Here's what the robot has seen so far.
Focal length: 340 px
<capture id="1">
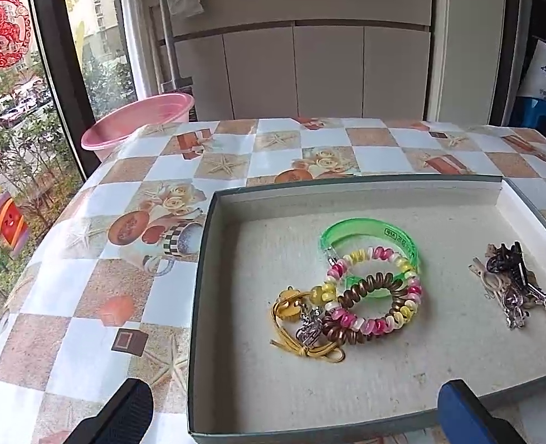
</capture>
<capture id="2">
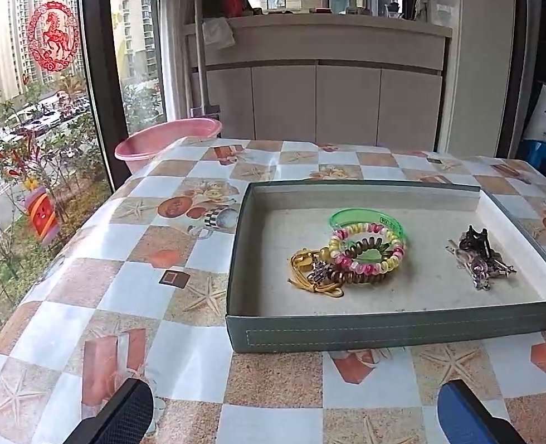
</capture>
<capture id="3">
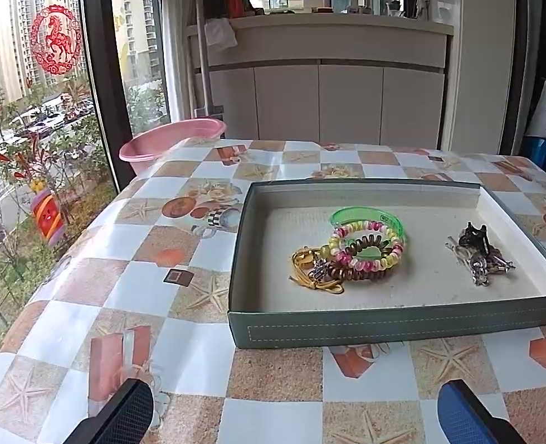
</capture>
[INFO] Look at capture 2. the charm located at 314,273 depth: 28.3 centimeters
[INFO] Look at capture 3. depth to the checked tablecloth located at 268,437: 17.3 centimeters
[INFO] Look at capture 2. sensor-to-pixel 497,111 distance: 125.6 centimeters
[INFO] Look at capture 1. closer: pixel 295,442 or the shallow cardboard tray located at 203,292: pixel 295,442
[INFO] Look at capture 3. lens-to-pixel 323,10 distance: 174.5 centimeters
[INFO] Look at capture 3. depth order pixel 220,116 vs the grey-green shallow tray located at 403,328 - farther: pixel 220,116
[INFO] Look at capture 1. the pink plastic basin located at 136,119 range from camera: 116.4 centimeters
